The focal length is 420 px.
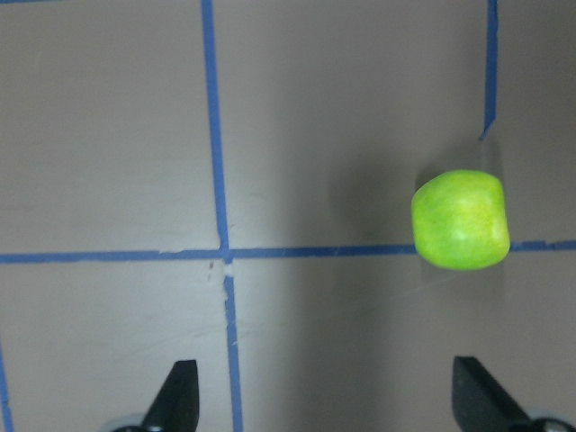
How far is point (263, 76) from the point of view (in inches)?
14.53

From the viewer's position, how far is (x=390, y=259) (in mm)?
390

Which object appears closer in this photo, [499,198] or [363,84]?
[499,198]

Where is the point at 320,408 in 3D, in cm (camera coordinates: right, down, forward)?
(3.0, 19.0, 41.6)

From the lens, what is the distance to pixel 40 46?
1.221 feet

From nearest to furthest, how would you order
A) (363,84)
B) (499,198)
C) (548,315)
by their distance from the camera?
(499,198), (363,84), (548,315)

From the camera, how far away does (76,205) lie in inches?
15.49

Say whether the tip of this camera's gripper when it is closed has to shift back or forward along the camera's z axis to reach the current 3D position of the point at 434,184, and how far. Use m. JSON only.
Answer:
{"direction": "forward", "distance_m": 0.181}

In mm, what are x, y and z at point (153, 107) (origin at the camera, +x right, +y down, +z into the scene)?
(-124, -99, 377)

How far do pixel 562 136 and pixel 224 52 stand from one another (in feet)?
1.006

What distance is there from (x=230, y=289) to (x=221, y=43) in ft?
0.735

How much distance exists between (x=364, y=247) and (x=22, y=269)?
1.086 feet

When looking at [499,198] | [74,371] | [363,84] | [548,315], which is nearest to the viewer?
[499,198]

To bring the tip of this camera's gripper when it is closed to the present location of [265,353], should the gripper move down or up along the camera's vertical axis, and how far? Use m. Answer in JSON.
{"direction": "down", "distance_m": 0.075}

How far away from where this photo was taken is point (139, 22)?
1.200 feet

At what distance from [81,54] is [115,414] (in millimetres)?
352

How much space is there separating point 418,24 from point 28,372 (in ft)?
1.637

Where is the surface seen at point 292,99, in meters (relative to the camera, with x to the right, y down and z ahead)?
(0.001, -0.105, 0.371)

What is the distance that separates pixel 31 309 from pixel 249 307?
21.7 centimetres

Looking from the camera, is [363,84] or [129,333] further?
[129,333]

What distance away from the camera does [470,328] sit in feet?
1.304

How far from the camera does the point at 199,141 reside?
380 millimetres

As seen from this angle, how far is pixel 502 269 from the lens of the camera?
1.271 feet

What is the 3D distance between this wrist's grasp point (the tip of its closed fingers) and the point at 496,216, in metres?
0.222

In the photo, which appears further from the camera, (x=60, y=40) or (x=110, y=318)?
(x=110, y=318)

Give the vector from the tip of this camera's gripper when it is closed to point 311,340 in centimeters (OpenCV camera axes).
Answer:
(0.8, 6.2, 24.5)

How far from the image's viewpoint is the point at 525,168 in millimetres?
373
